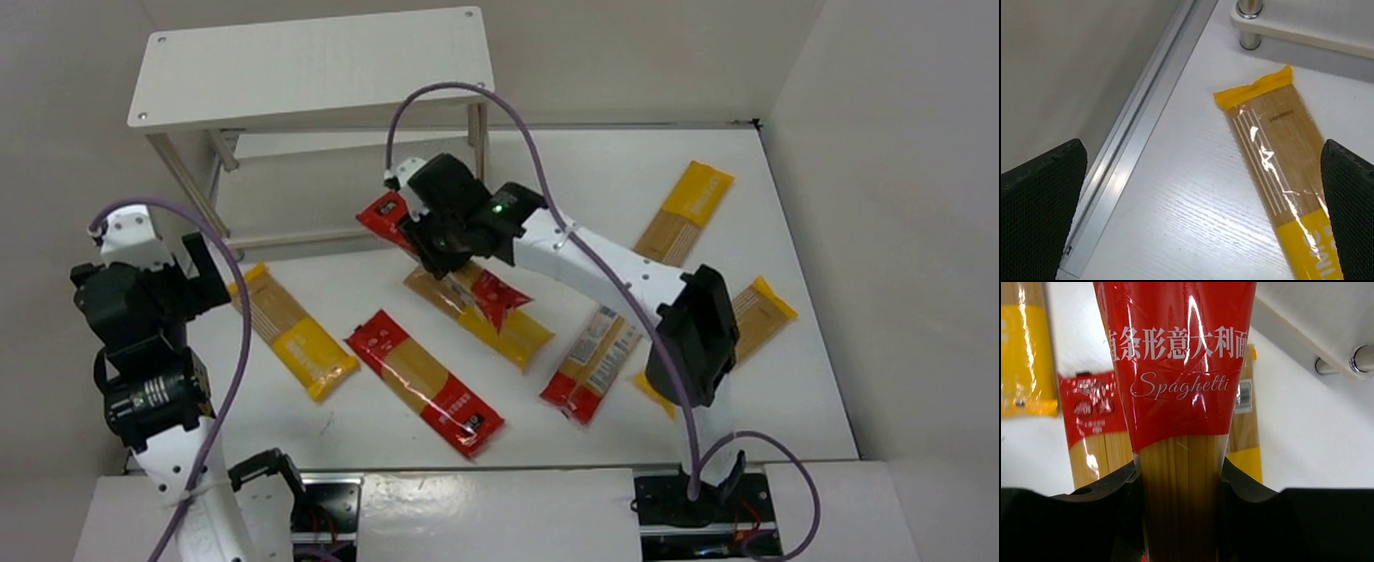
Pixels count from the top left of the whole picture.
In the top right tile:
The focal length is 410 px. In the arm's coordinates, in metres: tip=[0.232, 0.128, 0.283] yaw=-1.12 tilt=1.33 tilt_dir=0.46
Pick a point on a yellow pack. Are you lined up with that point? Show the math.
Yellow pack: pixel (1284, 158)
Spot straight below the gripper: (1226, 237)
Offset right in the picture: about 0.059 m
Offset up in the picture: about 0.071 m
Picture right, in the arm's axes = (cos(yaw), sin(yaw)) = (cos(-1.12), sin(-1.12)) = (0.436, -0.900)
Picture up, in the arm's axes = (-sin(yaw), cos(yaw)) = (0.900, 0.436)
Move = offset right * picture right + offset up * picture up = 0.059 * (0.436, -0.900) + 0.071 * (0.900, 0.436) = (0.090, -0.022) m
Target = tip + move = (0.232, 0.128) + (0.090, -0.022) = (0.322, 0.106) m
Distance to move = sqrt(0.090^2 + (-0.022)^2) = 0.093 m
Lined up (within 0.02 m)? 0.093 >= 0.02, so no
